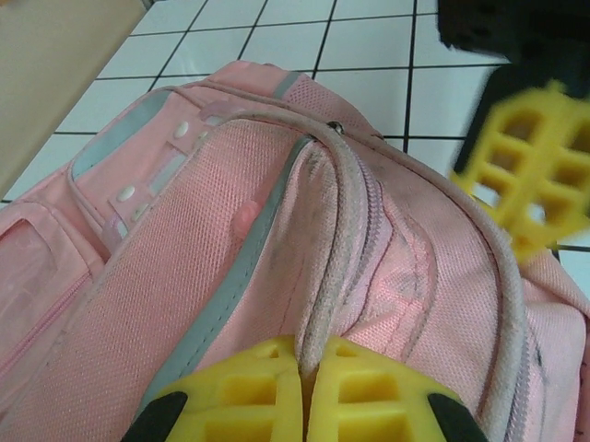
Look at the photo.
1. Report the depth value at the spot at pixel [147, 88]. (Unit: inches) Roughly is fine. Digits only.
17
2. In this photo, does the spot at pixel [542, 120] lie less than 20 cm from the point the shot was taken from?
yes
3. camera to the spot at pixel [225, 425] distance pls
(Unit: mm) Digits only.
59
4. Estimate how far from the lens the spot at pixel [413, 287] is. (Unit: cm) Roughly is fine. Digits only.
11
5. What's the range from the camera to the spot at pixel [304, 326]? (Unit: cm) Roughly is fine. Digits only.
8
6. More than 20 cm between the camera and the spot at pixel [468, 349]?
no
